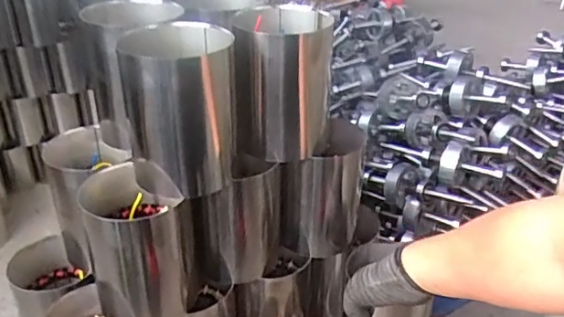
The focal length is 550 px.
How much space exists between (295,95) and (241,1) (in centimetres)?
19.1

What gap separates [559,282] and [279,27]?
0.45 meters

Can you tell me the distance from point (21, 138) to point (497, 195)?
1145 millimetres

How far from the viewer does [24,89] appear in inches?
54.41

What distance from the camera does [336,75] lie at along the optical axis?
1.43m

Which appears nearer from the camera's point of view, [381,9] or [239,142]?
[239,142]

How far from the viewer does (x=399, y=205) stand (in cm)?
96.2

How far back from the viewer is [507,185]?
106.9 cm

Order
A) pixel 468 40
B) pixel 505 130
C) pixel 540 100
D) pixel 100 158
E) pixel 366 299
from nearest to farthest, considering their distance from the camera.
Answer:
1. pixel 366 299
2. pixel 100 158
3. pixel 505 130
4. pixel 540 100
5. pixel 468 40

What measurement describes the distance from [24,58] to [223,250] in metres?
0.90

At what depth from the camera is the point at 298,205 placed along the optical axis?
74.2cm

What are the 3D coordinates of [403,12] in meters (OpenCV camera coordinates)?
(0.305, -0.367, 1.374)

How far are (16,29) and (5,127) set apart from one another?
249 millimetres

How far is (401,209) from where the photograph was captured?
0.96 m

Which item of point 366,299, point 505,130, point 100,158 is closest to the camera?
point 366,299

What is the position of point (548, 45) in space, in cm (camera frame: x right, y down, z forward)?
(65.7, -28.0, 134.8)

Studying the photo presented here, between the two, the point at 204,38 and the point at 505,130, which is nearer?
the point at 204,38

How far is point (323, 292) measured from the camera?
2.978 feet

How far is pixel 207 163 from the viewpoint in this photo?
0.63 metres

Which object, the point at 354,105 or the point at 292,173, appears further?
the point at 354,105

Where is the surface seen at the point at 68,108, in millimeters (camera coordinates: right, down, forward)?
(-548, -129, 1422)

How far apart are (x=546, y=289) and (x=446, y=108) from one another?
26.18 inches

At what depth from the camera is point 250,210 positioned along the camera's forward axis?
0.75 meters
